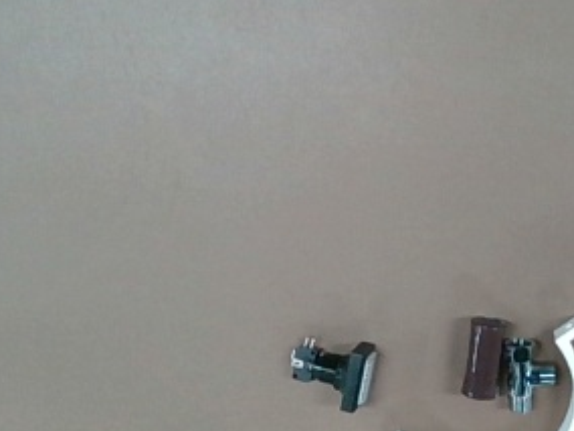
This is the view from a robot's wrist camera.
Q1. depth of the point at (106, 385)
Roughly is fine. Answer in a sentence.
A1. From the look of it, the point at (106, 385) is 27 inches from the camera.

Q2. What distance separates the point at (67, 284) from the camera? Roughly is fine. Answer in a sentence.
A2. From the lens, the point at (67, 284) is about 26 inches away.

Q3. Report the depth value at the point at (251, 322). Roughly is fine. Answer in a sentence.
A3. Seen from the camera, the point at (251, 322) lies at a depth of 25 inches.

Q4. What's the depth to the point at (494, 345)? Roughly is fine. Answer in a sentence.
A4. In camera coordinates, the point at (494, 345) has a depth of 23 inches.

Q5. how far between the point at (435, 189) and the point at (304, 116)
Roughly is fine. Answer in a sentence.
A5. The real-world distance between the point at (435, 189) and the point at (304, 116) is approximately 5 inches.

